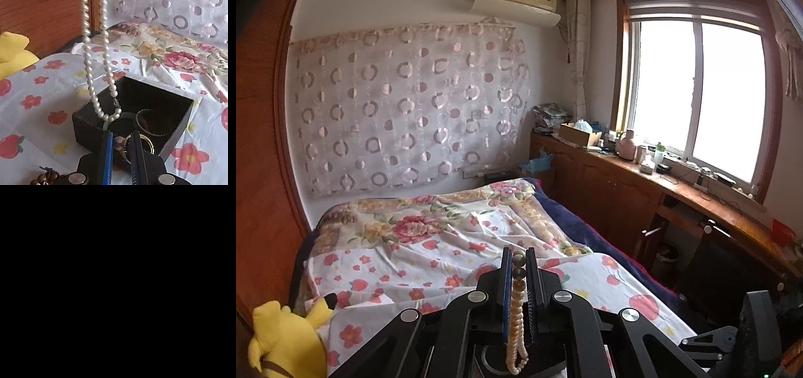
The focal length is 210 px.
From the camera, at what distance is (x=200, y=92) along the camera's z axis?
86.4 centimetres

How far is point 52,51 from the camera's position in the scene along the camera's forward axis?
1190 mm

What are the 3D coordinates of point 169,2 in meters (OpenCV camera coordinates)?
(0.550, -0.900, 1.934)

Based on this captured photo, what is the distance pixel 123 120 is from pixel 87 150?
7.9 centimetres

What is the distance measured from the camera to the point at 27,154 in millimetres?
290

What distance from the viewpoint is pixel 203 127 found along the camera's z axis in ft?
1.09

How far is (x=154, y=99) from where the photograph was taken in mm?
332

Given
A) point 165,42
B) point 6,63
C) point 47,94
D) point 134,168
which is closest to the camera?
point 134,168

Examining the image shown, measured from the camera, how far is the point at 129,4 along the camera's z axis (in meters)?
2.18

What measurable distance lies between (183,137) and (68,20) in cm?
111.1

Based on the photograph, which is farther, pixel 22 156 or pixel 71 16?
pixel 71 16

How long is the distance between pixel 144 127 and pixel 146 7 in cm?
203.9

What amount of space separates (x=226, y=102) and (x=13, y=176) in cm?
80.4

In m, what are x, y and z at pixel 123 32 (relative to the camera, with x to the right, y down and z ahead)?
(0.060, -0.392, 1.354)

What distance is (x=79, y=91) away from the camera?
1.393 ft

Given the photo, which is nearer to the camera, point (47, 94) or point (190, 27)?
point (47, 94)

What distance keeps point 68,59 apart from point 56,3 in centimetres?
71.4

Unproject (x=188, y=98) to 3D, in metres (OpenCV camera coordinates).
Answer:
(0.110, 0.010, 0.302)

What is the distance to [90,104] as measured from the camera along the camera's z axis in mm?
305

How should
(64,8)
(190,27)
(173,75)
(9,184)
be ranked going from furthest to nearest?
(190,27)
(64,8)
(173,75)
(9,184)

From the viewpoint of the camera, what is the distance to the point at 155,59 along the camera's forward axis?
3.610ft

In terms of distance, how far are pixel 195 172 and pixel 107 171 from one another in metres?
0.22
